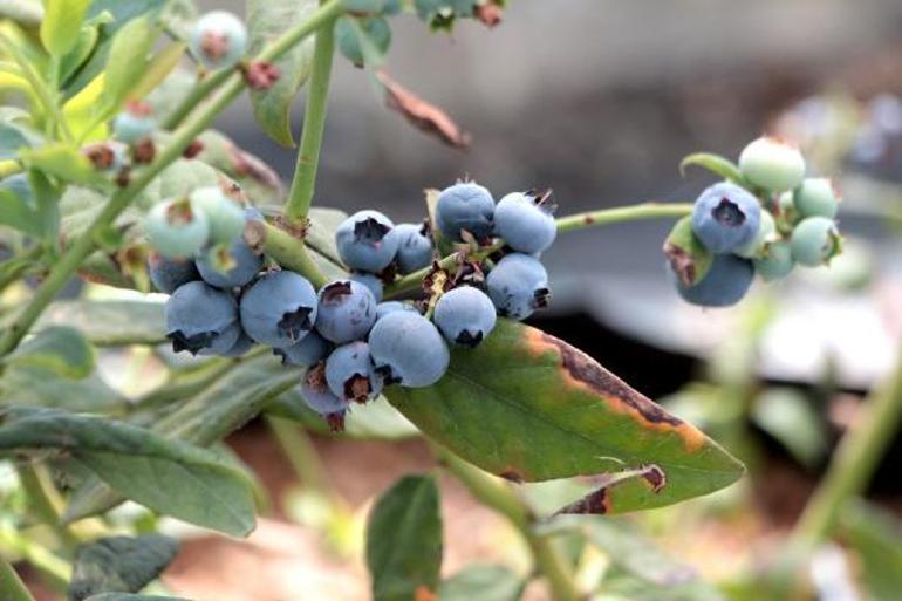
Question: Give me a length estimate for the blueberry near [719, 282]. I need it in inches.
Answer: 0.6 in.

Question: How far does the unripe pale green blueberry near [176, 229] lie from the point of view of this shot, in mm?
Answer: 375 mm.

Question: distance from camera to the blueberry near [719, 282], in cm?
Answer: 48.9 cm.

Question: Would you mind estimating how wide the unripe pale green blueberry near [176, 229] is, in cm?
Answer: 1.1 cm.

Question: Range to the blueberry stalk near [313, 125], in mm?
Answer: 425 mm.

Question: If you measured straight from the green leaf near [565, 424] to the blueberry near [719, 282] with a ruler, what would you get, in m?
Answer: 0.064 m.

